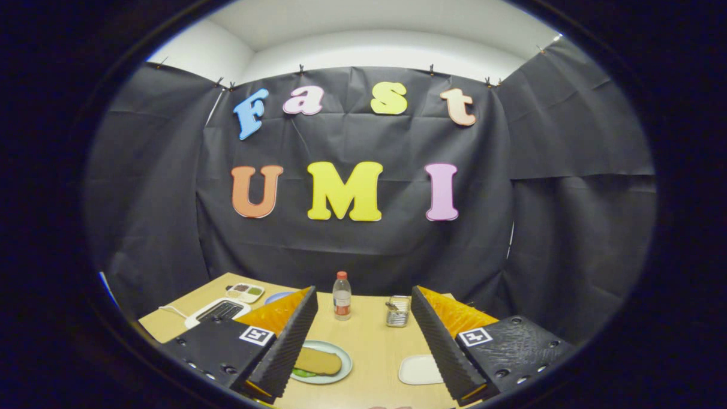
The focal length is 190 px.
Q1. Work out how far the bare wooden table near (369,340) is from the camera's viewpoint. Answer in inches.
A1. 18.1 inches.

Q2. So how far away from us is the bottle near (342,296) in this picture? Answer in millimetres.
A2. 567 millimetres.

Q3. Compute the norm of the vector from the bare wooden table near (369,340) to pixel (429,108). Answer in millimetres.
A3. 1203 millimetres.

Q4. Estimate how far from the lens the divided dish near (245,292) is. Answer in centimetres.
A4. 64.5 centimetres.

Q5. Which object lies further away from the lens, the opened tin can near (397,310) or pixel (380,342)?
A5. The opened tin can near (397,310).

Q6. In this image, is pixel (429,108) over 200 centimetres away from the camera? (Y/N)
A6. N.

